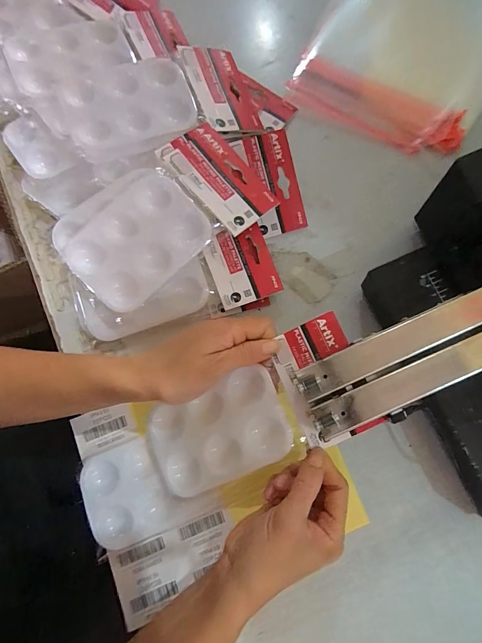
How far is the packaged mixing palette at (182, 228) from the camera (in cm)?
31.8
